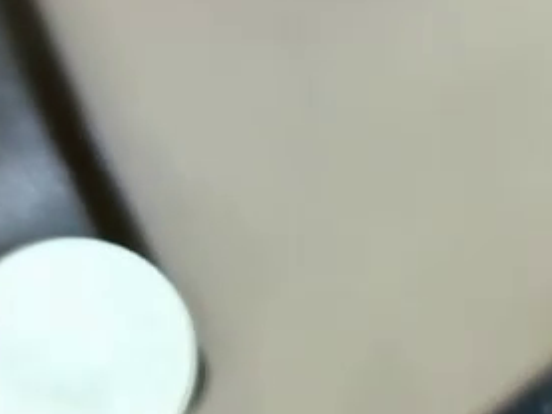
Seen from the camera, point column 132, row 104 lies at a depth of 38 centimetres.
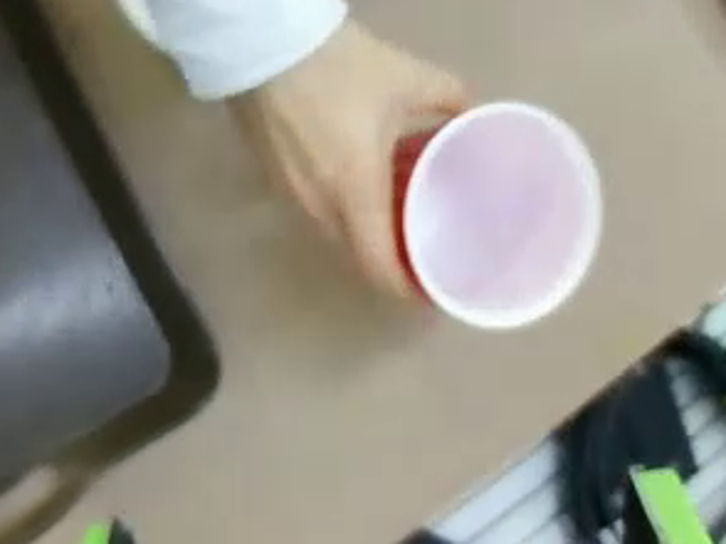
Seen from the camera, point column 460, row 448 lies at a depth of 54 centimetres.
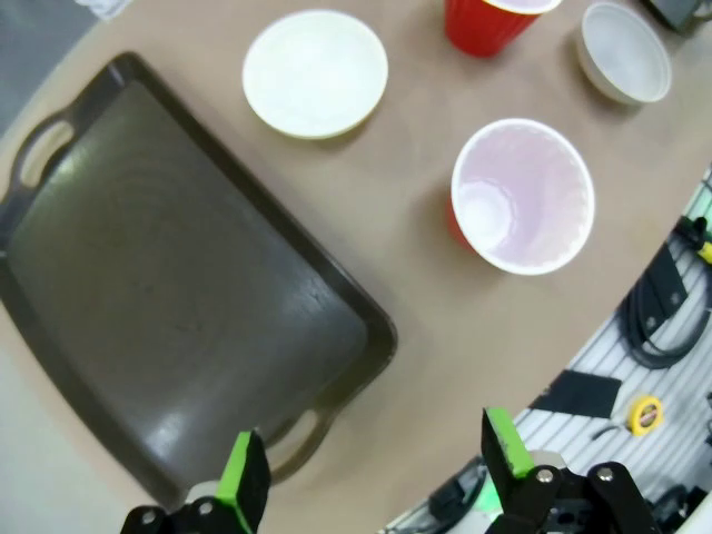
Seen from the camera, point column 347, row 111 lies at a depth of 28 centimetres.
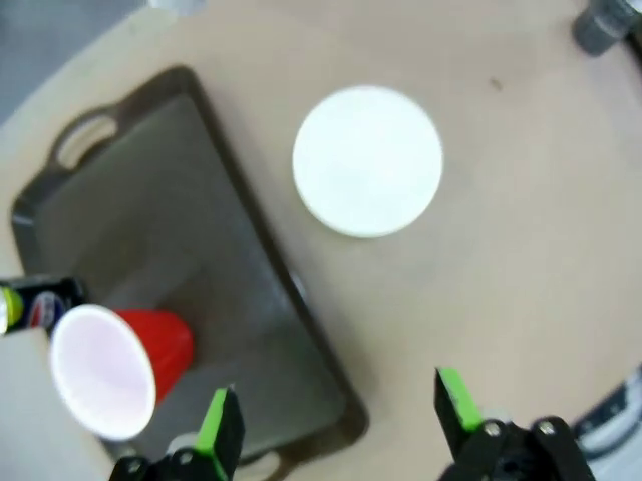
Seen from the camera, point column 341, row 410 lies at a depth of 31 centimetres.
